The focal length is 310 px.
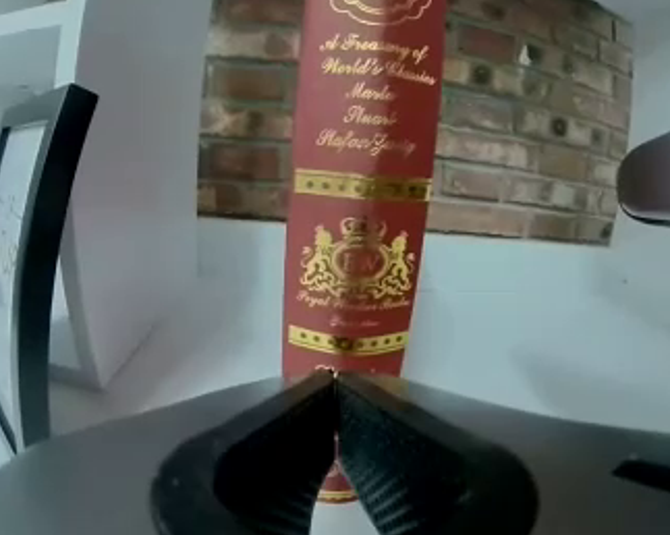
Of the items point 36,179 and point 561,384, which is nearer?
point 36,179

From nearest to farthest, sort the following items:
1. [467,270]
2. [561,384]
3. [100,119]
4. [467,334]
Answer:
1. [100,119]
2. [561,384]
3. [467,334]
4. [467,270]

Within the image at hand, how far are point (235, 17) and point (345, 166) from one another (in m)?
0.46

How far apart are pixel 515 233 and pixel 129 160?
575 millimetres

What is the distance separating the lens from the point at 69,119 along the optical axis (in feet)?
0.31

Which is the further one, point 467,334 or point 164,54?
point 467,334

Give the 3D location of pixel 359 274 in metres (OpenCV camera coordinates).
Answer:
(0.007, 0.002, 0.093)

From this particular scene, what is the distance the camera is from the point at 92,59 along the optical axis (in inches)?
5.13

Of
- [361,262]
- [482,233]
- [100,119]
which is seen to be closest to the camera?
[361,262]

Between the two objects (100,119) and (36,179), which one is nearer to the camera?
(36,179)

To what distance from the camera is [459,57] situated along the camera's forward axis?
0.40 meters

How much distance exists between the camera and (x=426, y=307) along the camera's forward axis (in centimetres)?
39.5

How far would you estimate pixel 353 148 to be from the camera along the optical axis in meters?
0.08

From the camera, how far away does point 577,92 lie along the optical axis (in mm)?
433

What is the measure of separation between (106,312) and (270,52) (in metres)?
0.40

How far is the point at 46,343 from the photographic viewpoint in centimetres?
11.5

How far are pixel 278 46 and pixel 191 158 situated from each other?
8.53 inches

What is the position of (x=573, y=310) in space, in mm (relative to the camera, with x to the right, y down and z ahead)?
(357, 75, 413)

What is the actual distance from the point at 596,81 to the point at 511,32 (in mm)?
214

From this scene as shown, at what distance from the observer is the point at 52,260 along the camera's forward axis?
0.354 feet

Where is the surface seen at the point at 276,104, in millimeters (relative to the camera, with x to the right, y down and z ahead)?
(-85, -235, 409)

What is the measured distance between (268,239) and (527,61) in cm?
51.6

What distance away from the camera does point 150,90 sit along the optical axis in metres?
0.21
